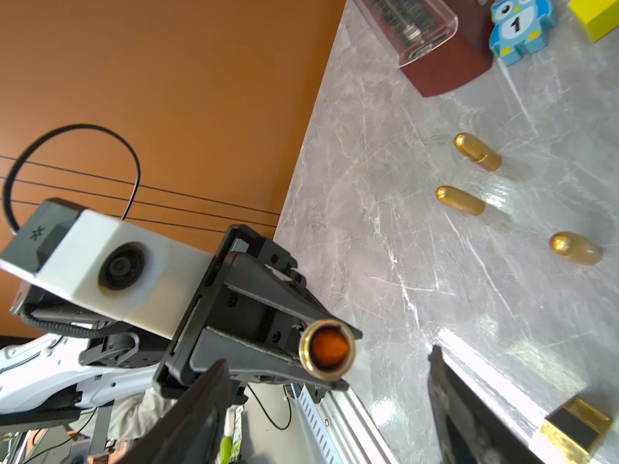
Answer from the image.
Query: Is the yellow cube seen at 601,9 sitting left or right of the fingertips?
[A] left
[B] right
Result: B
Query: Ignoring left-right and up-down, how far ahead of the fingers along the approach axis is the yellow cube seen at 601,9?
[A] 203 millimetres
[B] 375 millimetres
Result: A
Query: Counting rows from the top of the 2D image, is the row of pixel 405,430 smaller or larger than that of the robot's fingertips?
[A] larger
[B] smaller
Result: A
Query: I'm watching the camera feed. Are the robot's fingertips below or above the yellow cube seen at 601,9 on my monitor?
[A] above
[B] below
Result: B
